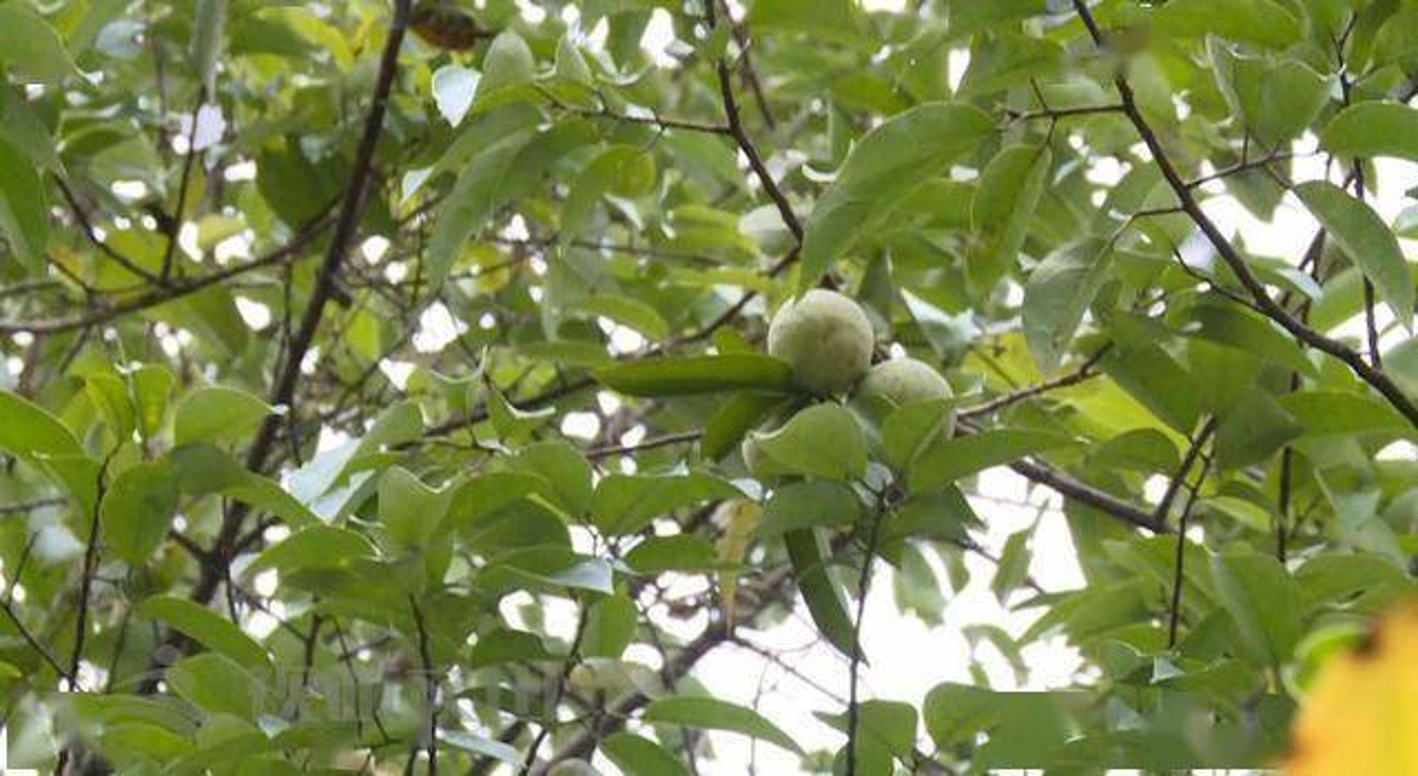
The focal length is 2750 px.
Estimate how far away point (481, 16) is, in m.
1.539
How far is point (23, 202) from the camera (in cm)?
120.2
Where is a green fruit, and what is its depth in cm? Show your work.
Position in the image: (823, 340)
Endpoints: (787, 302), (858, 378)
Size in the image = sqrt((858 - 787)**2 + (378 - 302)**2) = 104 px
Actual size ~ 4.3 cm
Depth = focal length * actual size / size in the image = 2750 * 4.3 / 104 = 113.7 cm
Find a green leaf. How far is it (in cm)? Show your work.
Position in the image: (696, 375)
Endpoints: (592, 375), (792, 371)
Size in the image = sqrt((792 - 592)**2 + (375 - 371)**2) = 200 px
Actual size ~ 8.1 cm
Depth = focal length * actual size / size in the image = 2750 * 8.1 / 200 = 111.4 cm
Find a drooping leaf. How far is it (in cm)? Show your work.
Position in the image: (885, 178)
Endpoints: (800, 276), (964, 105)
Size in the image = sqrt((964 - 800)**2 + (276 - 105)**2) = 237 px
Actual size ~ 9.3 cm
Depth = focal length * actual size / size in the image = 2750 * 9.3 / 237 = 107.9 cm
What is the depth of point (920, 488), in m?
1.089
